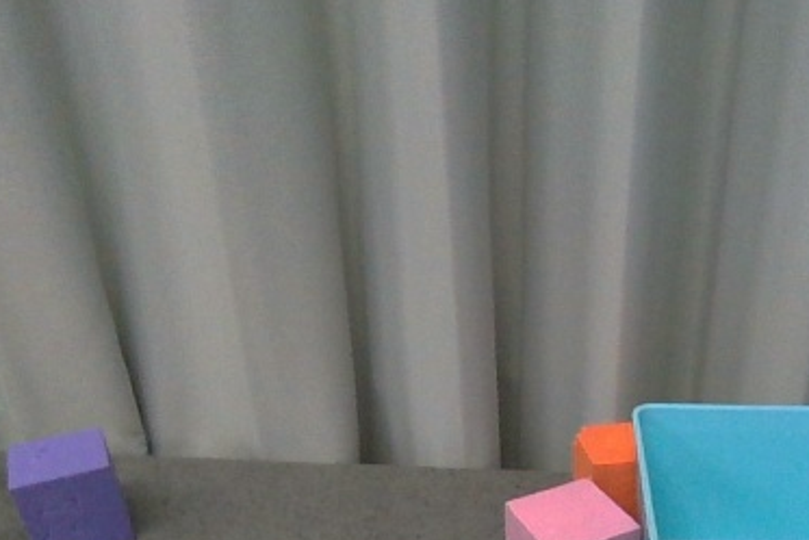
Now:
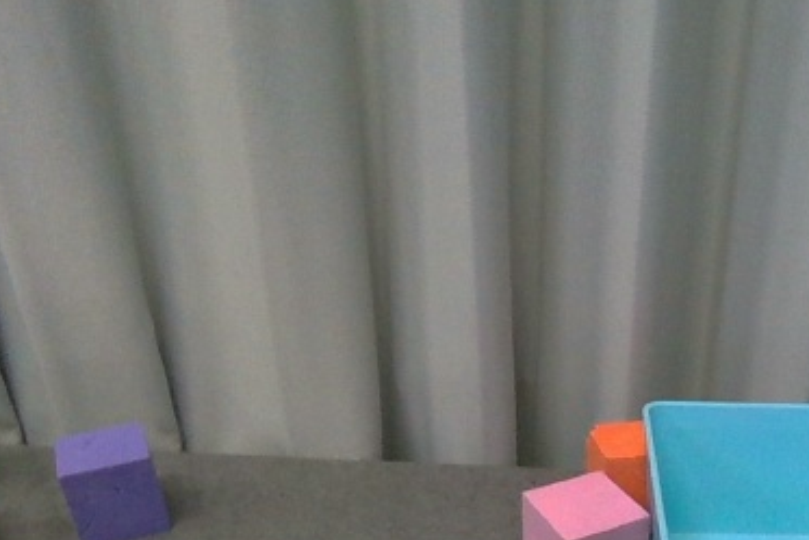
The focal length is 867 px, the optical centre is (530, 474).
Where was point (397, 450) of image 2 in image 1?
[375, 451]
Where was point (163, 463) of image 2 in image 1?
[127, 468]
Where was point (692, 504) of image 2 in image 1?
[686, 510]
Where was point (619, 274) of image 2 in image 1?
[606, 267]
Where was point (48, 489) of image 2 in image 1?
[5, 497]
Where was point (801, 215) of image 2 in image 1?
[797, 205]
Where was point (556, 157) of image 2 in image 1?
[538, 143]
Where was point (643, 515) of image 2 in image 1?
[632, 526]
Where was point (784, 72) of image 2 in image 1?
[779, 52]
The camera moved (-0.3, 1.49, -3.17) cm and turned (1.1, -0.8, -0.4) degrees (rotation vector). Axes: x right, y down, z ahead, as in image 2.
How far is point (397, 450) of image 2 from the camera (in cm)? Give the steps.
Same point in image 1: (375, 451)
Lens distortion: small
With the camera's turn undone = (375, 451) rotated by (-1.1, 0.8, 0.4) degrees = (388, 467)
Parallax in y = 467 - 450 = 17 px
Pixels from centre = 467 - 474 = -7 px
Depth = (focal length × move down - pixels from centre × move ahead) / parallax = (867 × 1.49 - (-7) × (-3.17)) / 17 = (1291.83 - 22.19) / 17 = 1269.64 / 17 = 74.7 cm
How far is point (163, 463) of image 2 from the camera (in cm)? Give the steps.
Same point in image 1: (127, 468)
Lens distortion: small
With the camera's turn undone = (127, 468) rotated by (-1.1, 0.8, 0.4) degrees = (142, 482)
Parallax in x = 142 - 163 = -21 px
Pixels from centre = 142 - 530 = -388 px
Depth = (focal length × move right - pixels from centre × move ahead) / parallax = (867 × (-0.3) - (-388) × (-3.17)) / (-21) = (-260.1 - 1229.96) / (-21) = -1490.06 / (-21) = 71.0 cm
